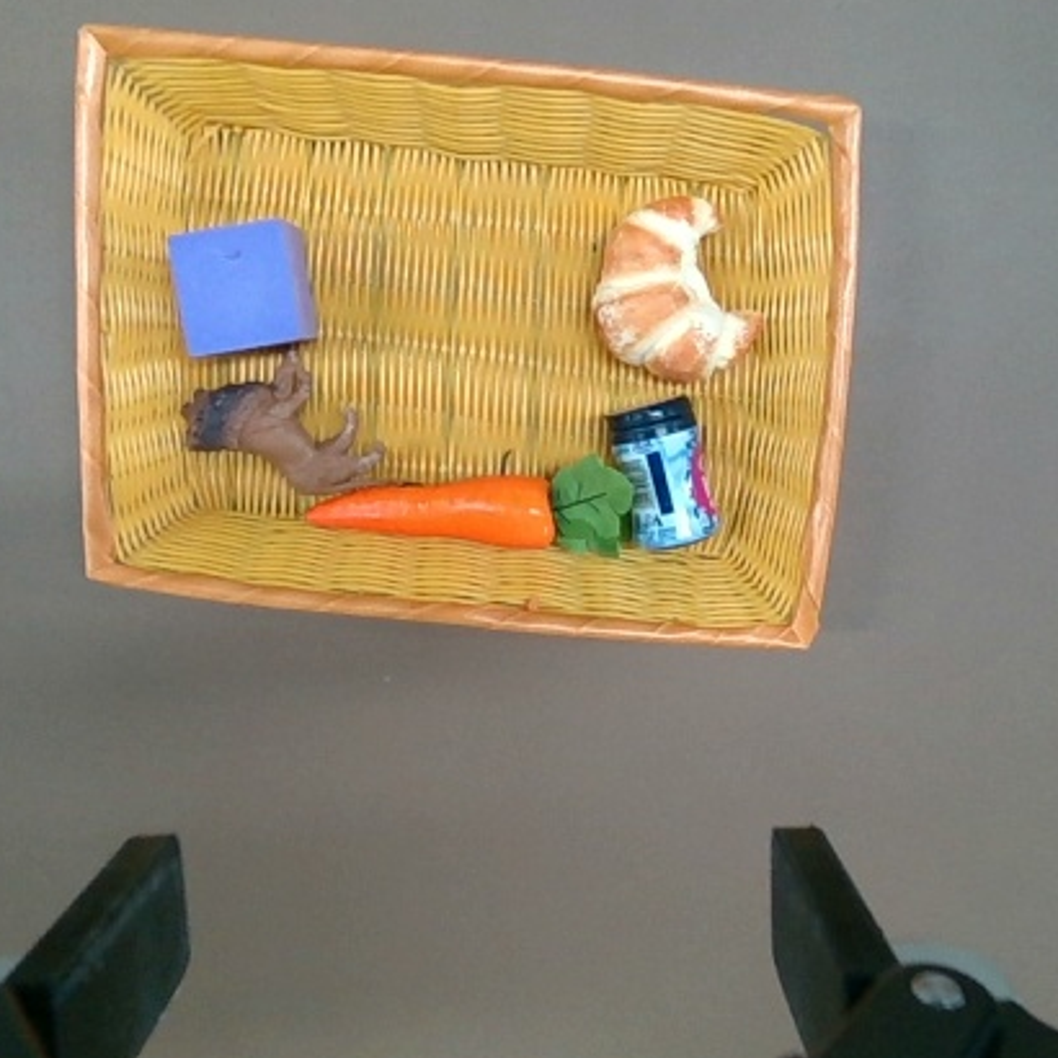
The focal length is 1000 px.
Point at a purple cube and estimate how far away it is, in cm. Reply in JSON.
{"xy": [241, 290], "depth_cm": 49.7}
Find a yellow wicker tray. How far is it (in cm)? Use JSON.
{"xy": [465, 615], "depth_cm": 52.5}
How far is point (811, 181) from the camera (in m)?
0.512
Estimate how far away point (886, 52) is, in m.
0.547
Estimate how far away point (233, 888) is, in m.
0.598
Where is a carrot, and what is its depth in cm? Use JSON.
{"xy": [450, 509], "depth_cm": 55.2}
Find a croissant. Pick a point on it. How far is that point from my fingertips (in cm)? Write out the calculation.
Where the fingertips would meet: pixel (482, 845), depth ≈ 16.4 cm
Croissant: pixel (669, 290), depth ≈ 51.9 cm
Ahead = object depth − fingertip depth = 51.9 − 16.4 = 35.5 cm
Right of the fingertips ≈ 7.4 cm
Down from the fingertips ≈ -15.9 cm
Total distance = √(ahead² + right² + down²) = √(35.5² + 7.4² + (-15.9)²) = 39.6 cm
